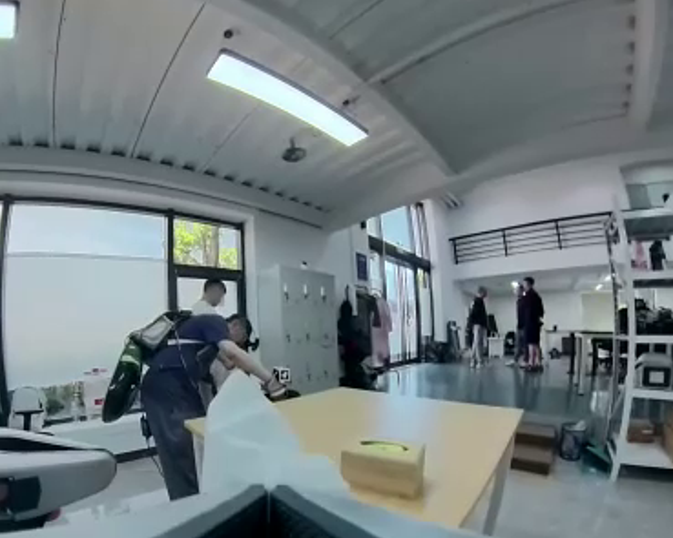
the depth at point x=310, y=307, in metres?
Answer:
roughly 2.94 meters
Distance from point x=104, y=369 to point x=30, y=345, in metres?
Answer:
roughly 0.72 meters
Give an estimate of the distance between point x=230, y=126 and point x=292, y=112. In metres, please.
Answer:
roughly 0.70 meters
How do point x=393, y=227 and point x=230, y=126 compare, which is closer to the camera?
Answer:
point x=230, y=126
